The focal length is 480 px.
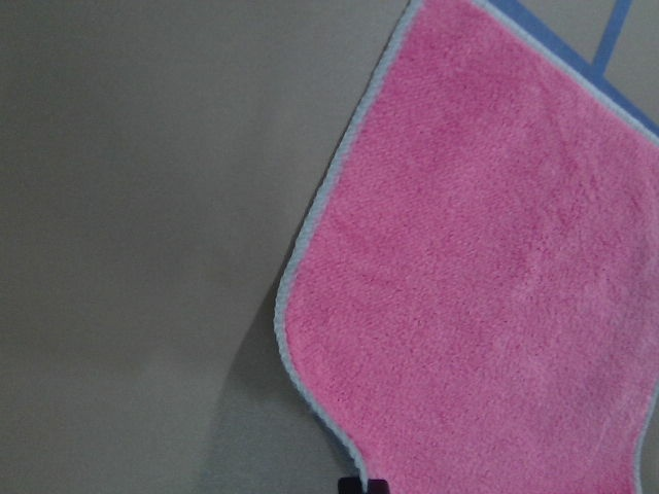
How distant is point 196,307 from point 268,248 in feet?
0.13

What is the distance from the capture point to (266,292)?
0.678 ft

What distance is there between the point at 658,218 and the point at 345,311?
208 millimetres

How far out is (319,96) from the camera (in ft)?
0.70

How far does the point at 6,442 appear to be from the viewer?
176mm

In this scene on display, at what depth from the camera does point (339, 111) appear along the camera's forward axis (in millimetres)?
217

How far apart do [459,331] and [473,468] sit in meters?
0.07

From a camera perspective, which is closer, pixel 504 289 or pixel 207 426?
pixel 207 426

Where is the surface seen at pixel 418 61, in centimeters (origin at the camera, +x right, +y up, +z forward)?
(4.2, 8.9, 22.7)

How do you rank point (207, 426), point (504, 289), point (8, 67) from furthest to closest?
point (504, 289), point (207, 426), point (8, 67)

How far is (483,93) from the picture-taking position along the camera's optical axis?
0.24m

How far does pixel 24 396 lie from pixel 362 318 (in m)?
0.14

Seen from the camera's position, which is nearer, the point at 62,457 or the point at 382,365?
the point at 62,457

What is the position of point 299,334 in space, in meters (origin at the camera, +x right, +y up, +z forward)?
(-0.013, -0.037, 0.206)

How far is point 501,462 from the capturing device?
243 millimetres

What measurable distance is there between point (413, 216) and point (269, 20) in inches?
4.19

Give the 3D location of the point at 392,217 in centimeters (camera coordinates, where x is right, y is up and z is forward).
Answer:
(2.9, 1.4, 21.9)

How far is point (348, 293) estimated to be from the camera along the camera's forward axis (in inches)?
8.37

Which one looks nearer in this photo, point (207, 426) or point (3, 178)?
point (3, 178)

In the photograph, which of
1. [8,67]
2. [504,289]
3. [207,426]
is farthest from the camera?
[504,289]

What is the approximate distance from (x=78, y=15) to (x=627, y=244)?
292 millimetres

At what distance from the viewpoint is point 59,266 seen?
17.9 cm

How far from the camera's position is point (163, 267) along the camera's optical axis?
0.19 m
